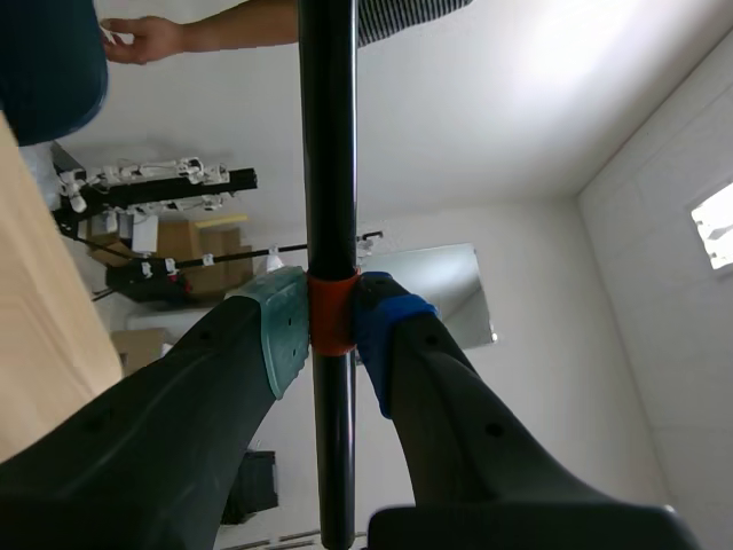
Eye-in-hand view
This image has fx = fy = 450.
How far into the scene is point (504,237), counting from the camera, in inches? 106.1 in
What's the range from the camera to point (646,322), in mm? 2266 mm
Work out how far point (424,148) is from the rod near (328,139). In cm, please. 201.8 cm
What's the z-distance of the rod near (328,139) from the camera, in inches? 4.1 in
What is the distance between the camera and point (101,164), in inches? 69.1 in
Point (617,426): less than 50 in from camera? No
